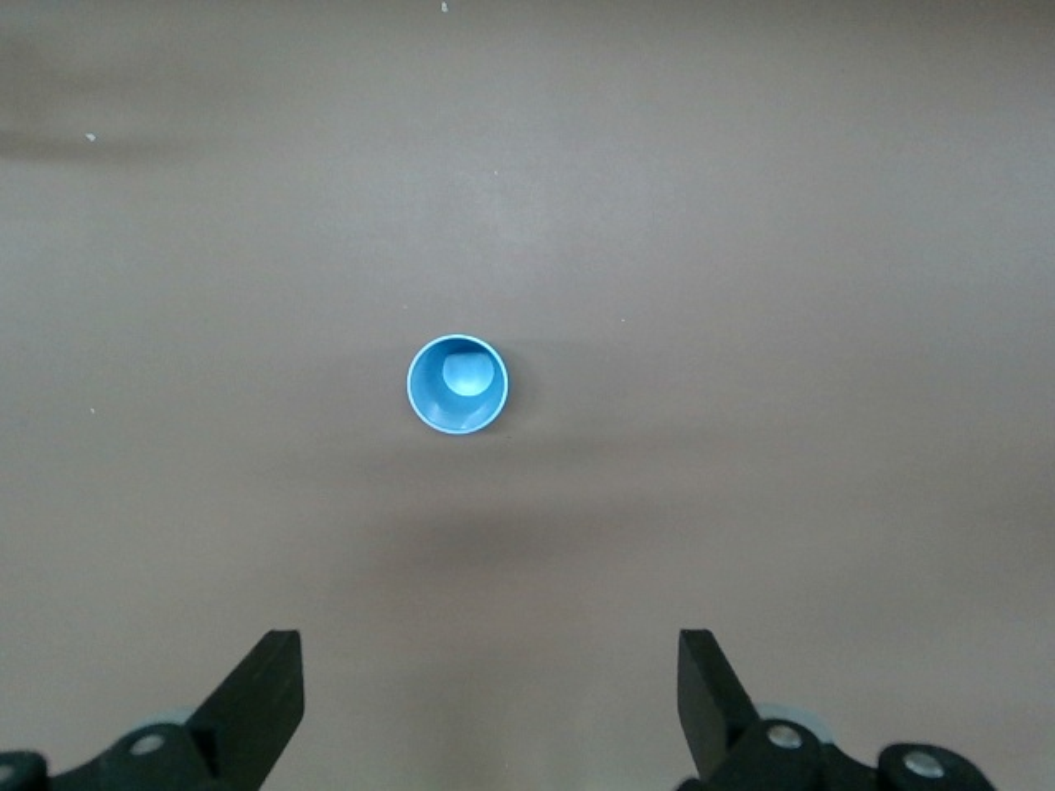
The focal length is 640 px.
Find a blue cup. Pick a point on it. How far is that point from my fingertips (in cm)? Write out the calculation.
Where the fingertips would meet: pixel (492, 644), depth ~ 16.4 cm
Blue cup: pixel (455, 378), depth ~ 58.4 cm
Ahead = object depth - fingertip depth = 58.4 - 16.4 = 42.0 cm
Right of the fingertips ~ -6.0 cm
Down from the fingertips ~ -8.5 cm
Straight-line distance = sqrt(ahead**2 + right**2 + down**2) = sqrt(42.0**2 + (-6.0)**2 + (-8.5)**2) = 43.3 cm
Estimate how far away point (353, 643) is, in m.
0.650
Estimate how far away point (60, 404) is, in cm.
59.7
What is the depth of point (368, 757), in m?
0.675
